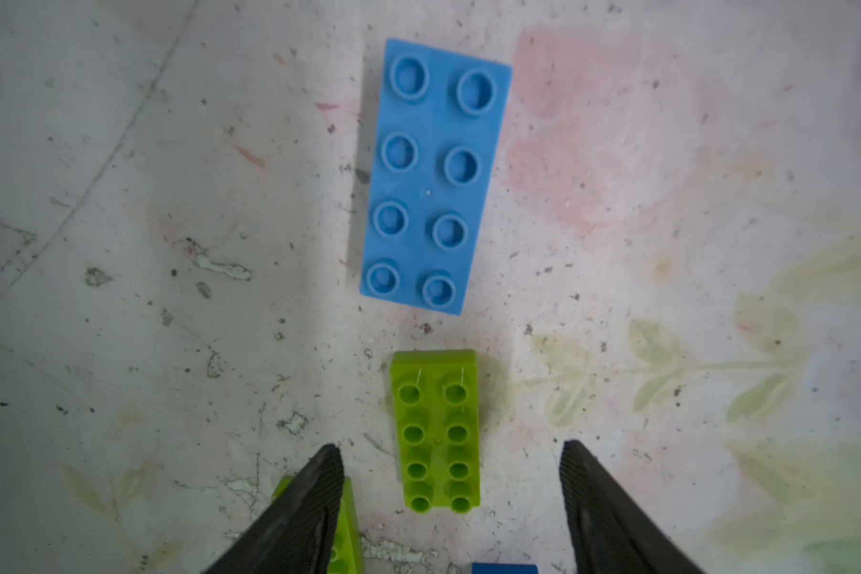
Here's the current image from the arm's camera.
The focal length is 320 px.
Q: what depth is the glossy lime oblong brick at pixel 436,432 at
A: 4.8 inches
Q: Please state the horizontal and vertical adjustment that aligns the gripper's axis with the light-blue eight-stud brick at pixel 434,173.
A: left 0.2 inches, up 2.9 inches
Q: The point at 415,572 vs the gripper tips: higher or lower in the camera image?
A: lower
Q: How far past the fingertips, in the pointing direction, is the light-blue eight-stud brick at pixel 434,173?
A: 1.0 inches
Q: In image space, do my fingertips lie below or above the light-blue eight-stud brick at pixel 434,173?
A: below
